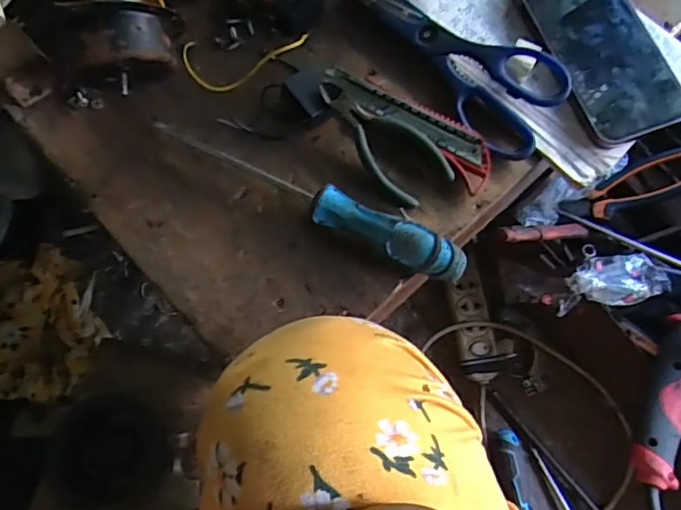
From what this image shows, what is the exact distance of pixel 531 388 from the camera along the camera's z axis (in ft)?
2.15

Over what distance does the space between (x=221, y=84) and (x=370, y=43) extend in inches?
4.93

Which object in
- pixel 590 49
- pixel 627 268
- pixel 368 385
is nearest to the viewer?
pixel 368 385

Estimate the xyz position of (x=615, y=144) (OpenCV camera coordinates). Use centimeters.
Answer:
(20.3, -8.2, 38.8)

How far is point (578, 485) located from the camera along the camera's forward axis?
624 mm

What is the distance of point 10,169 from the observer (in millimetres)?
672

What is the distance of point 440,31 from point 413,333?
1.340ft

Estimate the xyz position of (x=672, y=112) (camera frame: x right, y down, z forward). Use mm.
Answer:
(247, -106, 391)

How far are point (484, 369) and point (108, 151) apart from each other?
1.640 feet

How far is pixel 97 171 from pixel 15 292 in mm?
349

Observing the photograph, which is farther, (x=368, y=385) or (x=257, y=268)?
(x=257, y=268)

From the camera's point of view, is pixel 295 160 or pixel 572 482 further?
pixel 572 482

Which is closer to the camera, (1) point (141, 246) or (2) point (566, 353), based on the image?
(1) point (141, 246)

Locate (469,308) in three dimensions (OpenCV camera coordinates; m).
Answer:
(0.163, 0.068, 0.664)

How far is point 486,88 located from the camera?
0.41 metres

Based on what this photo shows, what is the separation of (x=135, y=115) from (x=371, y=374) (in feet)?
0.99

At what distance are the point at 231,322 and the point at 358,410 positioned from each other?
17.5cm

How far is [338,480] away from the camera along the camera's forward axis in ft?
0.67

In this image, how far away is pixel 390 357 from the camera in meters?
0.24

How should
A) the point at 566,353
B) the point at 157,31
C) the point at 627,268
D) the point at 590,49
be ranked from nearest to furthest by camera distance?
the point at 157,31 < the point at 590,49 < the point at 627,268 < the point at 566,353

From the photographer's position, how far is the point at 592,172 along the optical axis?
1.290ft

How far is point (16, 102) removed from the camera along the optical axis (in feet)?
1.34

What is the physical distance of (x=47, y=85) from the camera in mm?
412
